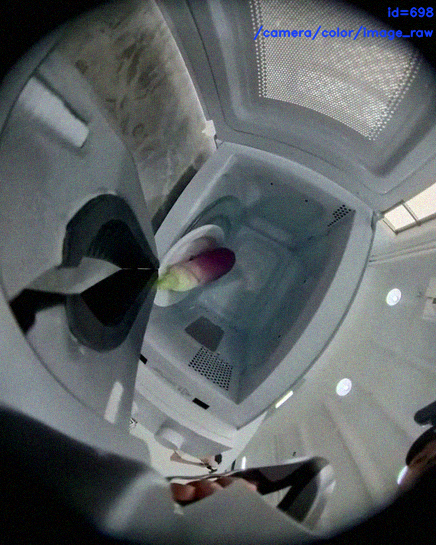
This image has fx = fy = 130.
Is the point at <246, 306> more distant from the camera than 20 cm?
yep

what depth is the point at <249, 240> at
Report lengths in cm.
41.4

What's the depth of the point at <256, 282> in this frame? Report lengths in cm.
40.2

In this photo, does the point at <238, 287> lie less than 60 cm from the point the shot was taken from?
yep

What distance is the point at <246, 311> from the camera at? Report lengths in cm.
40.0

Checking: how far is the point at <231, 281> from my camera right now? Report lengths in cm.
42.3

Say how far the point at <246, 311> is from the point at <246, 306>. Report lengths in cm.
1.7

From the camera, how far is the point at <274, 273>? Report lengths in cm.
38.6

